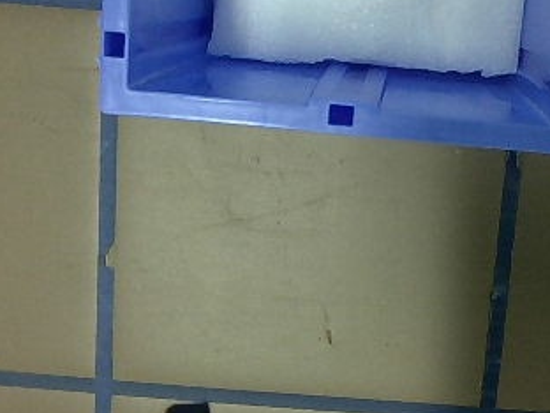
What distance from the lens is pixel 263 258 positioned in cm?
50.4

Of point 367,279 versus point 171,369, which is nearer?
point 367,279

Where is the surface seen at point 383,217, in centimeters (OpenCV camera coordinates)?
(6.4, 0.7, 48.7)

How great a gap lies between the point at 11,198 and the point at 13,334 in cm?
8.6

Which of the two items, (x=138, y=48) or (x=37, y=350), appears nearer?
(x=138, y=48)

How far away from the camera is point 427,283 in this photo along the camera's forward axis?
1.619 ft

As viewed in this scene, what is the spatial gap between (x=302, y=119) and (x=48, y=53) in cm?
21.3

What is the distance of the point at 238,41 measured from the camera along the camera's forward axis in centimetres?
43.8

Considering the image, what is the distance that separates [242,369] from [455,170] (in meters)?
0.181

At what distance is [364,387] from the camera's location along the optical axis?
517 mm

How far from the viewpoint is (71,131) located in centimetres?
49.9

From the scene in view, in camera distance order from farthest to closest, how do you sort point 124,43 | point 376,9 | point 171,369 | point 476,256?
1. point 171,369
2. point 476,256
3. point 376,9
4. point 124,43

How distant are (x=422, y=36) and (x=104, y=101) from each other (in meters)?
0.173

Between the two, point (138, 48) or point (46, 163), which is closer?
point (138, 48)

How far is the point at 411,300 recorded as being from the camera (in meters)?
0.498

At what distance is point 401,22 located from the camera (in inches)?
16.69

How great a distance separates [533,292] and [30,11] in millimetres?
337

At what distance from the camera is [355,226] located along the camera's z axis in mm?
491

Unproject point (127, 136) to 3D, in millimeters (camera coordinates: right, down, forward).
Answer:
(-85, -41, 495)

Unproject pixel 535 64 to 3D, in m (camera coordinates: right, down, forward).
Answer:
(0.125, -0.068, 0.379)

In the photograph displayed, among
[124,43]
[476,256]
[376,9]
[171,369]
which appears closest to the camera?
[124,43]

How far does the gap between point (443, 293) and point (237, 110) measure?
215mm

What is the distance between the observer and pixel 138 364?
53.3cm
